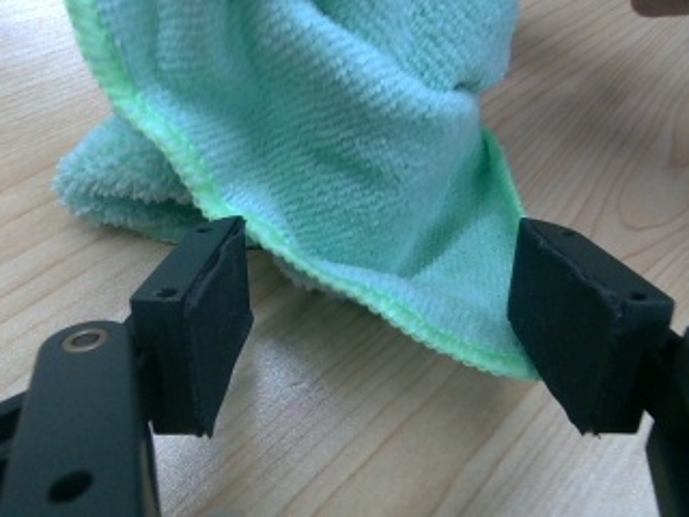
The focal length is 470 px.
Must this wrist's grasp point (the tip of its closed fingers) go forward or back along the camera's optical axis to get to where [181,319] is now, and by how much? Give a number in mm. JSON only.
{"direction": "back", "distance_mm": 36}

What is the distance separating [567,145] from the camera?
175 millimetres

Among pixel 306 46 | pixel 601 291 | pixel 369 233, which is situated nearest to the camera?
pixel 601 291

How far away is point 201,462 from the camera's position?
0.108 m

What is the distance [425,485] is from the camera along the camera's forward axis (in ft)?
0.367

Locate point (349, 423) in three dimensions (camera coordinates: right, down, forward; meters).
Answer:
(0.001, 0.041, 0.117)

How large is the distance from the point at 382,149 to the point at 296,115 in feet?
0.069

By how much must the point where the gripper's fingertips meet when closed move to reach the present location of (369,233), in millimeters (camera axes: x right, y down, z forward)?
(0, -2, 10)

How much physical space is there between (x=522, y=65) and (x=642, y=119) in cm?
5.4

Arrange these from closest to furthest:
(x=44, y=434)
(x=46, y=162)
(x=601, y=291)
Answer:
(x=44, y=434)
(x=601, y=291)
(x=46, y=162)

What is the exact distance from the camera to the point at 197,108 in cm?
10.9

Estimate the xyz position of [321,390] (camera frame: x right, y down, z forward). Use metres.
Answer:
(-0.006, 0.034, 0.120)

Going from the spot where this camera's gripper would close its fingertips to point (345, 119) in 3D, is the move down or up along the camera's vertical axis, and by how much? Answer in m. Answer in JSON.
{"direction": "up", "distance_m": 0.026}

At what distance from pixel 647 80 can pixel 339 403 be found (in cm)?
19.5

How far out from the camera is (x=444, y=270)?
0.126 meters

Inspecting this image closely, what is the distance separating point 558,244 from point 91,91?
15.2 cm

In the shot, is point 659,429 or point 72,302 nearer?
point 659,429

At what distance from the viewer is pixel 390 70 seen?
10.0 centimetres

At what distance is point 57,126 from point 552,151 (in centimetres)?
17.0

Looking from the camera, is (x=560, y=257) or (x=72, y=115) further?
(x=72, y=115)

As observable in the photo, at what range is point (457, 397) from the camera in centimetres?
12.3

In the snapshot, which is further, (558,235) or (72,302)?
(72,302)

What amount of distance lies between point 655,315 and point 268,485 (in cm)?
8.7

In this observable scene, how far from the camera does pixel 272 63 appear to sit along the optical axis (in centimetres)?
10.1

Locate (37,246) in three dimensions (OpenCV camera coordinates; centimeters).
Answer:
(-8.4, -0.3, 12.8)

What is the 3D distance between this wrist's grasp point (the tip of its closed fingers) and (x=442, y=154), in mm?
28

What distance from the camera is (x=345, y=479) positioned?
0.111 meters
